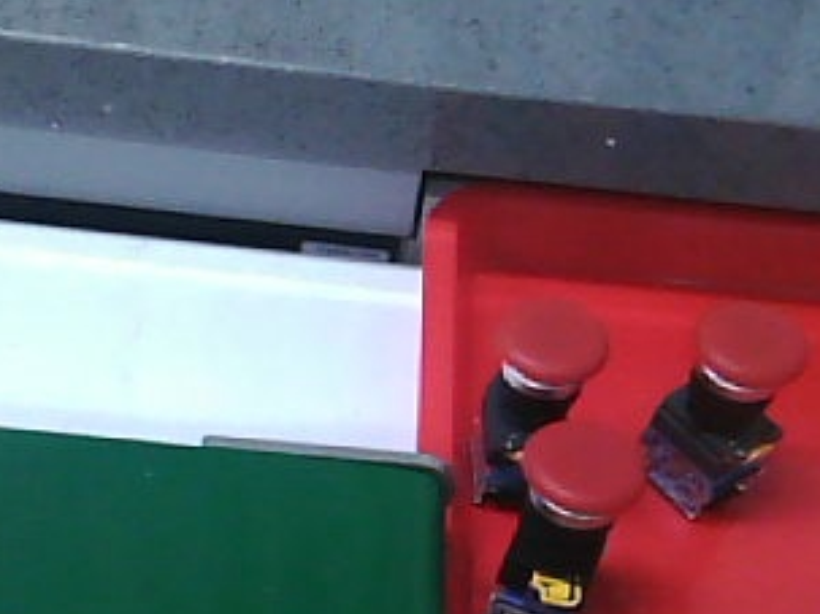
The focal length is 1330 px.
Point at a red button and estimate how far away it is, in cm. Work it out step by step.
Location: (583, 463)
Edges: (525, 448), (640, 487)
Span in pixels = √((640 − 525)² + (487 − 448)²) = 121 px
Real span ≈ 3.6 cm
Distance from the camera = focal length × real span / span in pixels = 1330 × 3.6 / 121 = 39.6 cm
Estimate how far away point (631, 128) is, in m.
0.505
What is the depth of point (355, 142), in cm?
52.5
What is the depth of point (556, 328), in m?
0.444
